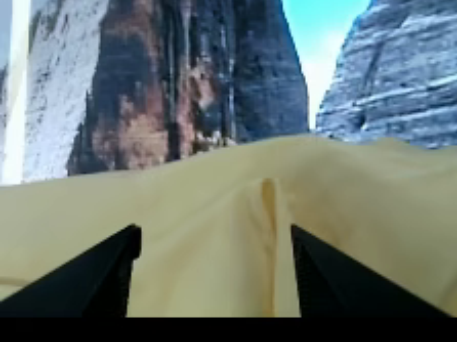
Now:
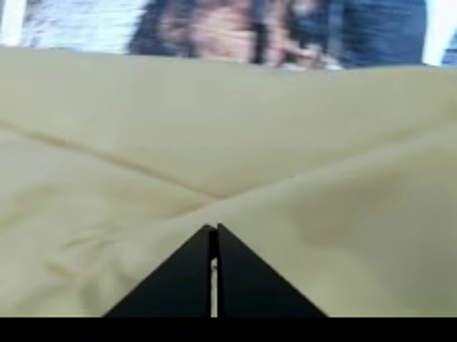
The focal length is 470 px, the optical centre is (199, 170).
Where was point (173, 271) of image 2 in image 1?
on the gripper
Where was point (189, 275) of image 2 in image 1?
on the gripper
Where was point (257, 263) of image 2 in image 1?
on the gripper
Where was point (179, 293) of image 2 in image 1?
on the gripper
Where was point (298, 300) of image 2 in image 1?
on the gripper
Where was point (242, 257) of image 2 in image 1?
on the gripper
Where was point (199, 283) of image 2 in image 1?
on the gripper
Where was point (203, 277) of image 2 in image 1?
on the gripper
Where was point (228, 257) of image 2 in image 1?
on the gripper
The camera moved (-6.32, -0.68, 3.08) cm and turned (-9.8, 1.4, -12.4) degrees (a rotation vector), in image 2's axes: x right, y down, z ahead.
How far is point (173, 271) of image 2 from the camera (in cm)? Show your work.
Same point in image 1: it moves with the camera, so can't triangulate
Depth: about 12.3 cm
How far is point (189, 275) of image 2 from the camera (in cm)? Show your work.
Same point in image 1: it moves with the camera, so can't triangulate
Depth: about 12.1 cm
